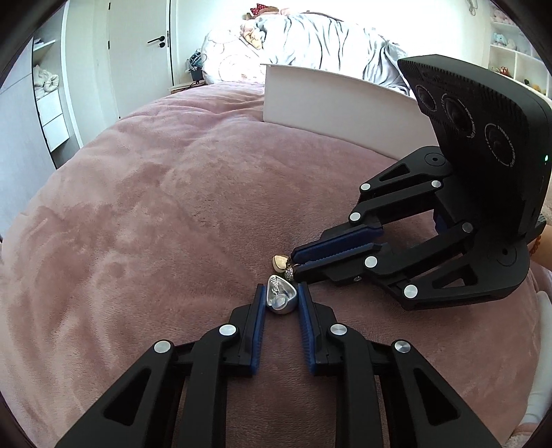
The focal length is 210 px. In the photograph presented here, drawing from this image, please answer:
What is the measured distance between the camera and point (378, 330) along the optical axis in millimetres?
93

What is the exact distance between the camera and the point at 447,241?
0.083m

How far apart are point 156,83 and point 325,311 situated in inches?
84.16

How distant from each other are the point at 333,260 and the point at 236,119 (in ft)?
0.880

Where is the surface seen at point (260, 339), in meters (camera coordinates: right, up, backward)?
(-0.008, -0.044, -0.084)

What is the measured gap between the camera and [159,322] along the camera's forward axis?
0.286 ft

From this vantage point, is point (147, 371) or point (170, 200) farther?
point (170, 200)

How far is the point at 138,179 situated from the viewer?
0.163 metres

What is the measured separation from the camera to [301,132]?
0.862 ft

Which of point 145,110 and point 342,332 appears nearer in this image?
point 342,332

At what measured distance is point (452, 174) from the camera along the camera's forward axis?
0.100 m

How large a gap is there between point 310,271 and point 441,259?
0.249ft

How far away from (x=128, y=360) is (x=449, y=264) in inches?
6.48

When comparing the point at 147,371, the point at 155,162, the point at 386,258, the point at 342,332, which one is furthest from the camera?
the point at 155,162

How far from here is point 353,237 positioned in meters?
0.122

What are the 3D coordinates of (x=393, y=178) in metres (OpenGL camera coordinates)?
(0.081, 0.041, -0.129)

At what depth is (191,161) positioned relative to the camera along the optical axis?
189 mm

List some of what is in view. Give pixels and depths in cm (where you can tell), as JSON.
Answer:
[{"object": "gold heart", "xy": [280, 263], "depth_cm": 12.4}, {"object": "soft pink blanket", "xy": [155, 207], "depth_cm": 14.2}, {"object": "silver heart-shaped earring", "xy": [281, 298], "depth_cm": 10.8}, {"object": "white panel", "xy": [328, 100], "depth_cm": 24.0}, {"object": "grey duvet", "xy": [311, 41]}]
